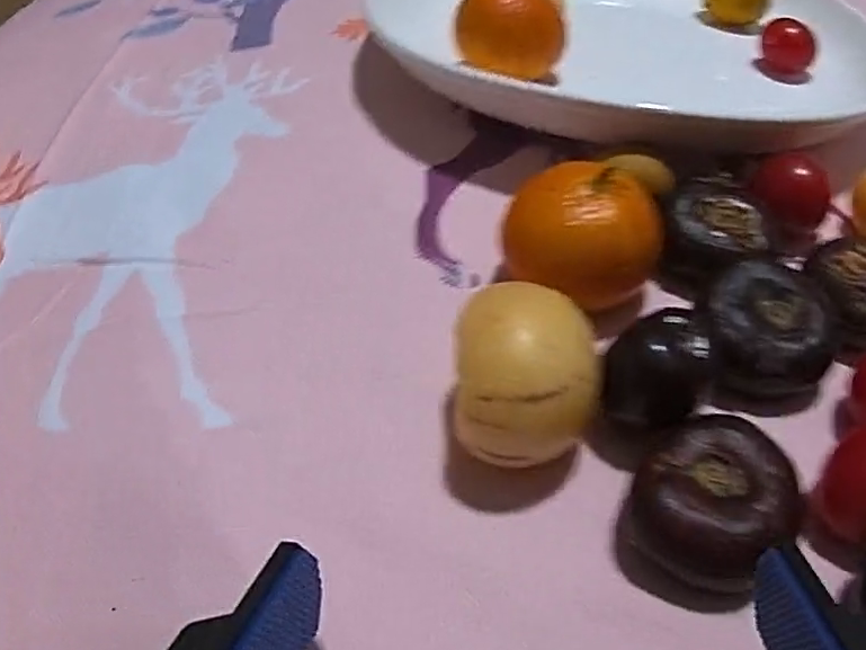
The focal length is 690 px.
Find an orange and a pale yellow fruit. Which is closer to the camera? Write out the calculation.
Orange: pixel (580, 231), depth ≈ 18.3 cm
Pale yellow fruit: pixel (530, 373), depth ≈ 14.8 cm
Compare the depths: 14.8 < 18.3
Answer: pale yellow fruit
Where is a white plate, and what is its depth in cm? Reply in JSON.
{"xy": [643, 68], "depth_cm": 29.8}
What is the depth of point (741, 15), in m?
0.325
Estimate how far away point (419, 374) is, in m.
0.188
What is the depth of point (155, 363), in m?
0.183
